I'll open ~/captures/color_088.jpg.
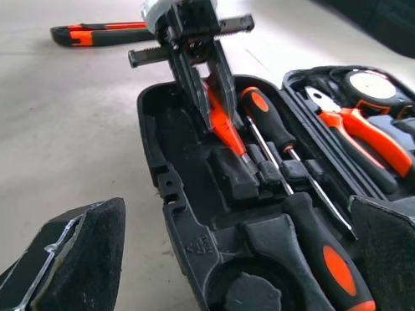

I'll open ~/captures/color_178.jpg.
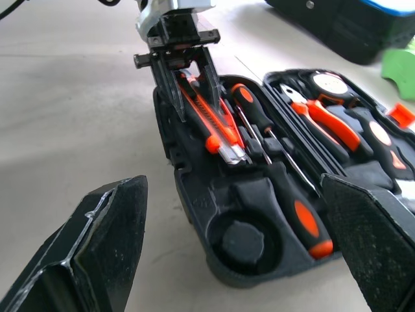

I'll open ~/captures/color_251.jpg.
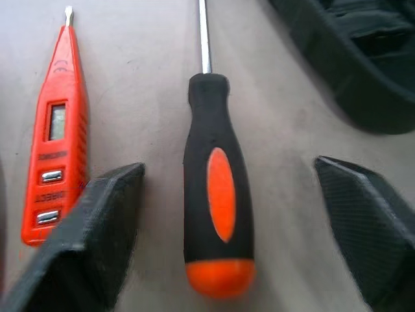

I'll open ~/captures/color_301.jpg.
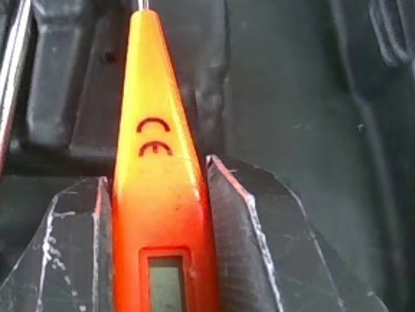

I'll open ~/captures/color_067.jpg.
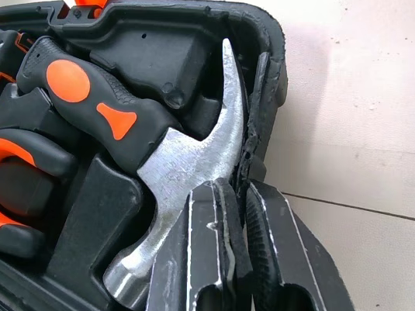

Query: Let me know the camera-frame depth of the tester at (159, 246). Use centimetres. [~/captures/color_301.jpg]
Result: ~8.7 centimetres
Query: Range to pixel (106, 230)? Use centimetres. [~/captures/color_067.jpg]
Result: ~11.5 centimetres
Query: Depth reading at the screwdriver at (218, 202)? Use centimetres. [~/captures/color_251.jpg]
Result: ~8.5 centimetres
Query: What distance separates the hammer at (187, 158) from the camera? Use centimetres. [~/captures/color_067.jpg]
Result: ~10.3 centimetres
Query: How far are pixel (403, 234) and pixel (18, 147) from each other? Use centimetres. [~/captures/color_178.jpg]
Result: ~30.8 centimetres
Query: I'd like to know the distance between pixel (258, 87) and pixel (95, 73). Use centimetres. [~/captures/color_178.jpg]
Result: ~22.5 centimetres
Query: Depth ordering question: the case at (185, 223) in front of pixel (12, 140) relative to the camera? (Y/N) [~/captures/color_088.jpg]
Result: Y
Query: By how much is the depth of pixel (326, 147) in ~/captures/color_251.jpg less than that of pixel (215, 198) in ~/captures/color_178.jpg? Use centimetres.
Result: 10.8 centimetres
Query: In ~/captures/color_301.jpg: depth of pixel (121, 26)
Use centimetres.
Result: ~12.4 centimetres
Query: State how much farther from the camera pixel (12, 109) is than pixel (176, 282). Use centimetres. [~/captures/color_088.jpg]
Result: ~9.9 centimetres
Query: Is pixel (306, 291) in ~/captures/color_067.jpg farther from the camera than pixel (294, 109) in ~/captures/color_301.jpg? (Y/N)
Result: N
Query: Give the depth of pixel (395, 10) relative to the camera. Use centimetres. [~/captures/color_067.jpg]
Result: ~12.4 centimetres
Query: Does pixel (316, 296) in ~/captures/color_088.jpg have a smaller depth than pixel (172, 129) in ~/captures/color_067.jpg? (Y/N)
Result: N
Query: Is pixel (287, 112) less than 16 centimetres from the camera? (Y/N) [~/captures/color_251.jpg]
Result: Y
